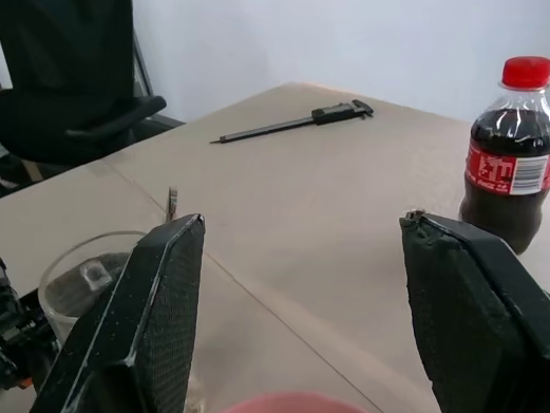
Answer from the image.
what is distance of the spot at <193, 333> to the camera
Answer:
Approximately 8.5 centimetres
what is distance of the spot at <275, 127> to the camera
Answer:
Approximately 62.0 centimetres
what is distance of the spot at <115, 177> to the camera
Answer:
Approximately 56.5 centimetres
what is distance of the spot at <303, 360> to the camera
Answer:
Approximately 29.4 centimetres
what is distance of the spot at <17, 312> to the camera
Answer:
Approximately 22.8 centimetres
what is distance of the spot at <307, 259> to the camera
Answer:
Approximately 37.7 centimetres
